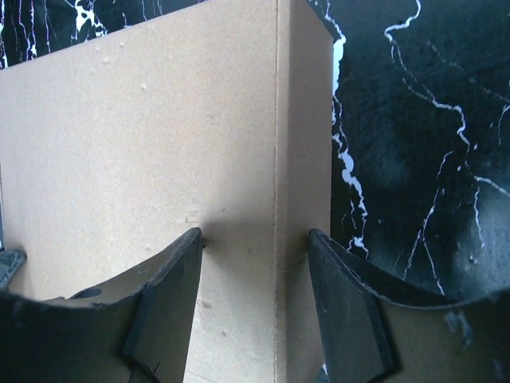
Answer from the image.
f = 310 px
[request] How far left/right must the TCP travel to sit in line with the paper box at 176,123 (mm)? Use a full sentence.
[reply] Measured sideways from the fingers, the position of the paper box at 176,123 is 37mm to the left.
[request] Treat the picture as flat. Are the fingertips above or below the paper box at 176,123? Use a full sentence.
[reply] In the picture, the fingertips are below the paper box at 176,123.
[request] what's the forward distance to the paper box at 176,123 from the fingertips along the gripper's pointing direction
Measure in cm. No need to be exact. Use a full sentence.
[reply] In the gripper's forward direction, the gap from the tips to the paper box at 176,123 measures 4cm.
